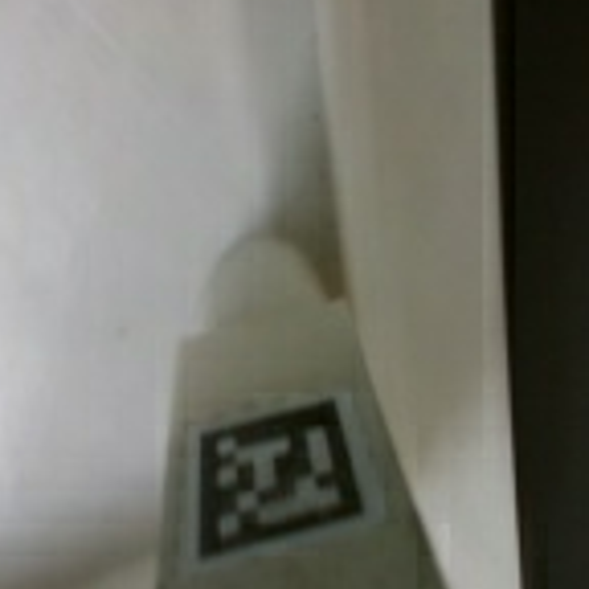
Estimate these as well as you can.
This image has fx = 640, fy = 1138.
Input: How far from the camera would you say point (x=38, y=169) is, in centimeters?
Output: around 13.7 centimeters
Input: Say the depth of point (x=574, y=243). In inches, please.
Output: around 5.9 inches
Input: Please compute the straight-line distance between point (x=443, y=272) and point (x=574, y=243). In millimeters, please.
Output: around 49 millimeters
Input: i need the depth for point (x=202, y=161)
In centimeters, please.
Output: around 13.9 centimeters
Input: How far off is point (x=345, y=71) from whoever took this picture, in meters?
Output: around 0.112 meters
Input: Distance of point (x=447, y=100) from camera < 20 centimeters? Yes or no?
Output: yes
